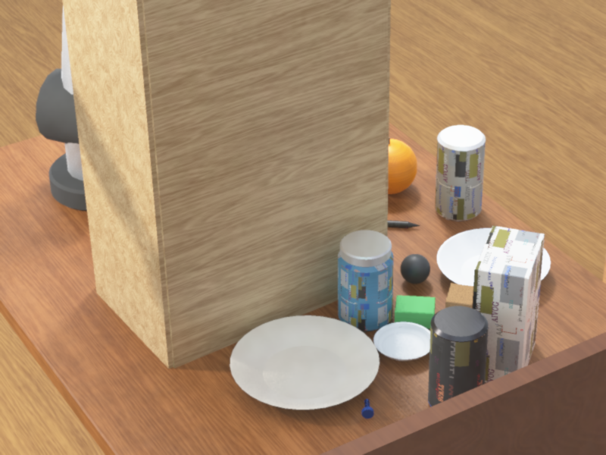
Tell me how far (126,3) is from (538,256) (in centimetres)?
56.4

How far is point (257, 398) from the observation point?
177.3cm

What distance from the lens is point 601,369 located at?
1.433m

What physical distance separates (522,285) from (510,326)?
0.062 m

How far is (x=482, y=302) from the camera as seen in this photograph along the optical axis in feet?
5.773

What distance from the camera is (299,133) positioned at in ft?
5.888

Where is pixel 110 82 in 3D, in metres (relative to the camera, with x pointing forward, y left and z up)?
(1.716, 0.220, 0.166)

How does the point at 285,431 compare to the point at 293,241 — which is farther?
the point at 293,241

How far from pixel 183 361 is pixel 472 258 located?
433mm

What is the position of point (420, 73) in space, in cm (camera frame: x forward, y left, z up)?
(419.5, -32.9, 42.8)

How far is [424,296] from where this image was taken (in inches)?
77.66

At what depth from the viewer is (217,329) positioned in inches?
73.57

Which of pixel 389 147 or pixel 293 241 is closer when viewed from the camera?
pixel 293 241

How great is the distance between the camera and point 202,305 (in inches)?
72.24

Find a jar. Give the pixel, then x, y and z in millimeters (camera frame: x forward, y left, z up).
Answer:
(365,280), at (1860, -77, -65)

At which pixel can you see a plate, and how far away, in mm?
(304,362), 1855 mm

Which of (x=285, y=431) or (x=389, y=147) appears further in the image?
(x=389, y=147)

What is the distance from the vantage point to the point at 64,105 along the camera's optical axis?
6.881 feet

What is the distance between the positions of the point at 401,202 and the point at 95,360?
21.03 inches
